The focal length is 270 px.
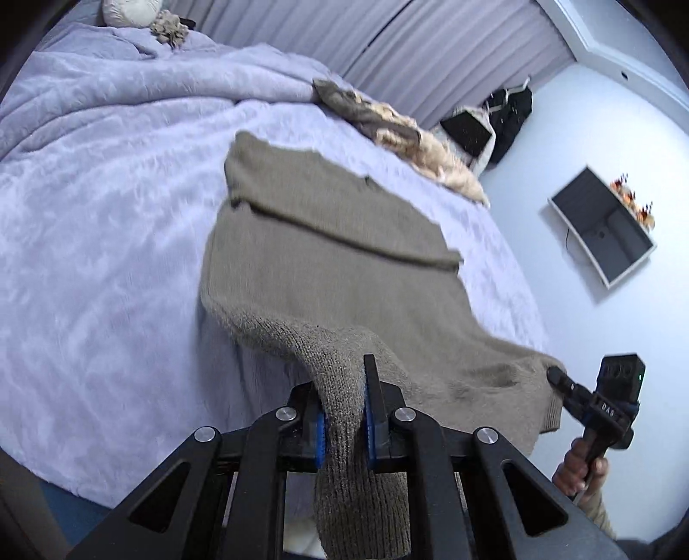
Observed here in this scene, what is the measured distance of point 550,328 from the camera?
1.264 metres

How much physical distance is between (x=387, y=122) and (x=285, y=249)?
25.41 inches

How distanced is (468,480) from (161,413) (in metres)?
0.182

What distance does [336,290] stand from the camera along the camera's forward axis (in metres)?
0.285

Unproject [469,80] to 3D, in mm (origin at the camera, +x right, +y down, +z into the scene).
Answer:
(948, -1659, 1395)

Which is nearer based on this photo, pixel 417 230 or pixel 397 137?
pixel 417 230

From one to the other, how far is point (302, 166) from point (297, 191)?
0.295ft

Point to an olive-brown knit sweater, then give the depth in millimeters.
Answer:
(336,259), 314 millimeters

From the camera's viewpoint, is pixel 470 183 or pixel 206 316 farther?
pixel 470 183

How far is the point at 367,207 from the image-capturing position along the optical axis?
0.442 meters

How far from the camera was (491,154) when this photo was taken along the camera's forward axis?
163.7cm

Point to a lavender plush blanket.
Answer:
(108, 216)

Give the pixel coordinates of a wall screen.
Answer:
(603,228)

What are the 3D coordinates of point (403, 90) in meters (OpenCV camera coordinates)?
(0.417, -1.500, 1.500)

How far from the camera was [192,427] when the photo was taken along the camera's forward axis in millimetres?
146

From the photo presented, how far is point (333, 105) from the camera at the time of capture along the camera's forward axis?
25.79 inches

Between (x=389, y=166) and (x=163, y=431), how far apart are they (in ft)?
2.238

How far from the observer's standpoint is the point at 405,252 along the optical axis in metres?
0.396

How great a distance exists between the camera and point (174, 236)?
0.205 meters

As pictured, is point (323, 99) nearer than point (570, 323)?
Yes
